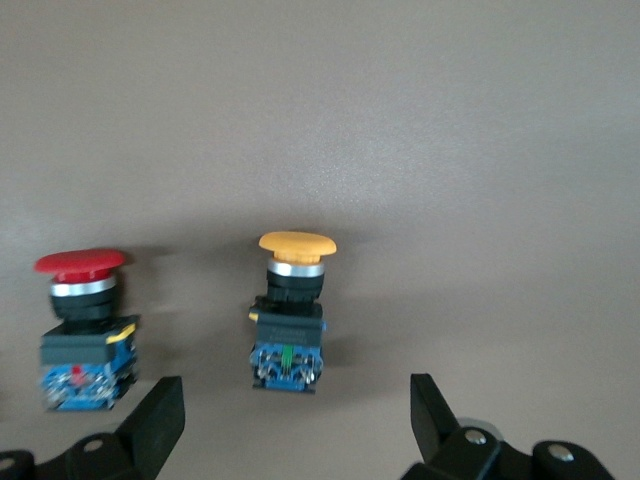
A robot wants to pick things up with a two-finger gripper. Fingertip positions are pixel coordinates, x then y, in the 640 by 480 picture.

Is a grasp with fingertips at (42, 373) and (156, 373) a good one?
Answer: Yes

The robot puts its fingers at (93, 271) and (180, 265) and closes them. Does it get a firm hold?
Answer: No

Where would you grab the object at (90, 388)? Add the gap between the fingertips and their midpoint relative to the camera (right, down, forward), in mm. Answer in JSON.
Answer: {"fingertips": [[47, 325], [155, 323]], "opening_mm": 59, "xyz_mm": [-122, 46, 213]}

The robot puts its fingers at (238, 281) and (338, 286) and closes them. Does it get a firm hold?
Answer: Yes

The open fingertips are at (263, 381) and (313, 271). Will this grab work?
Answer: No

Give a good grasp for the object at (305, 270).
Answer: [[234, 300], [341, 312]]

